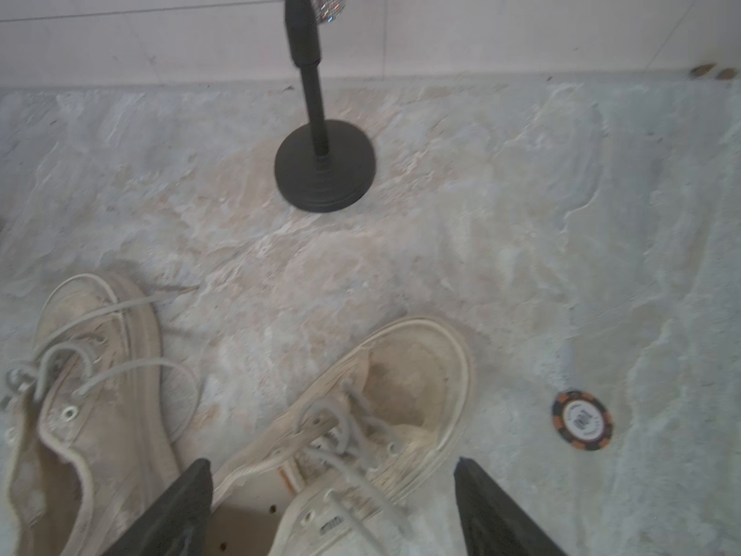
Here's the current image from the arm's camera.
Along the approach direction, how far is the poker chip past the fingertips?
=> About 11.2 cm
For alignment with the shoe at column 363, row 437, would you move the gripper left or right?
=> Right
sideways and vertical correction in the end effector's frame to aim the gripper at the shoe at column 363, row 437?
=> 1.9 cm right; 8.1 cm down
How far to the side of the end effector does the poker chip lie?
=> 19.0 cm right
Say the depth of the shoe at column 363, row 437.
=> About 20.3 cm
